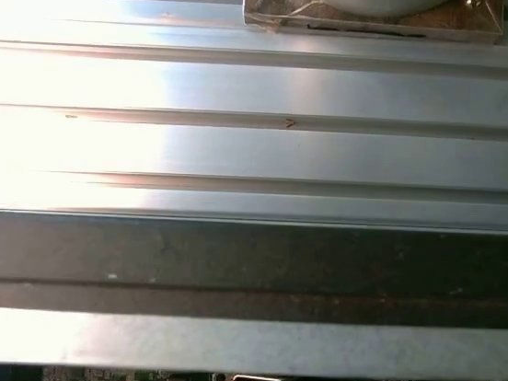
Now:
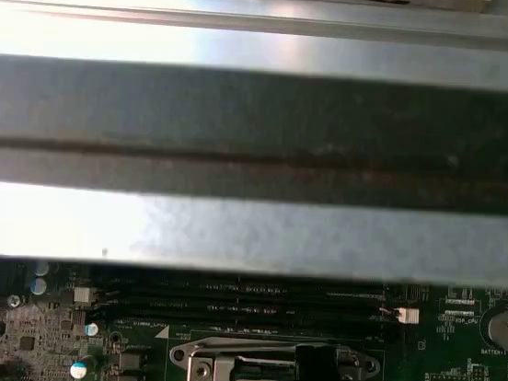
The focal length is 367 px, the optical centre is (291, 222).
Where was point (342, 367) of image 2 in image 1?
out of view
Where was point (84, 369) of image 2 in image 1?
out of view
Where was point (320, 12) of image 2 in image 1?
[342, 46]
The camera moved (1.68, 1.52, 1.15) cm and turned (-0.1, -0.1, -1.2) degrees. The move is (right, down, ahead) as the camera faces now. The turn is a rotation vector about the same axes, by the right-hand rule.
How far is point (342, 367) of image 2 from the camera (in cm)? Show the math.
In image 1: out of view, so can't triangulate
Depth by eye ≈ 17.5 cm
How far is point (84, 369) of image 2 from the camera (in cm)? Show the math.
In image 1: out of view, so can't triangulate
Depth by eye ≈ 16.8 cm
